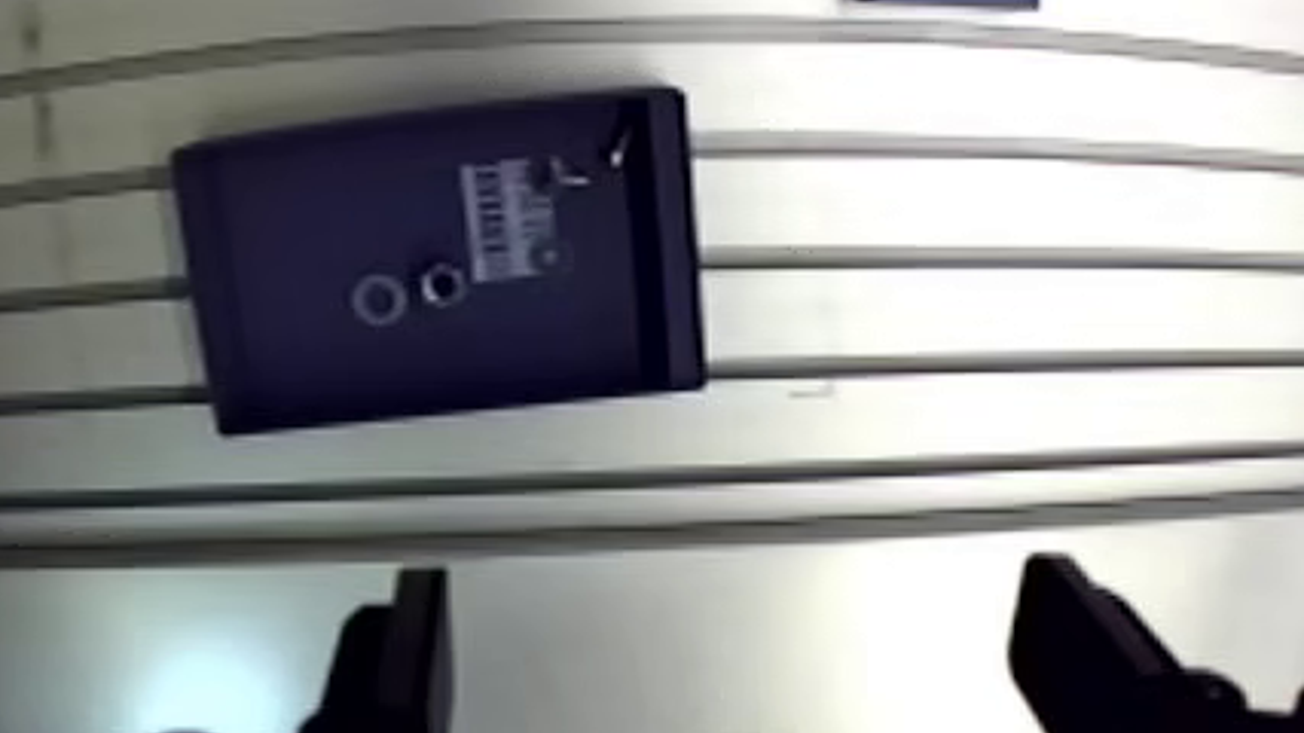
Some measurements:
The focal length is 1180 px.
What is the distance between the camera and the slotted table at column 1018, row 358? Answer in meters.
0.516 m
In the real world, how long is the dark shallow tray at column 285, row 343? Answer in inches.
8.3 in
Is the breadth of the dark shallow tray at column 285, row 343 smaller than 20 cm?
Yes
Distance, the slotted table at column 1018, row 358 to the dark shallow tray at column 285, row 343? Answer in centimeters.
33.7 cm
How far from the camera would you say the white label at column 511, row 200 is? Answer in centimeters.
48.3 cm
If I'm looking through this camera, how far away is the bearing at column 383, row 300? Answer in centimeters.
49.8 cm
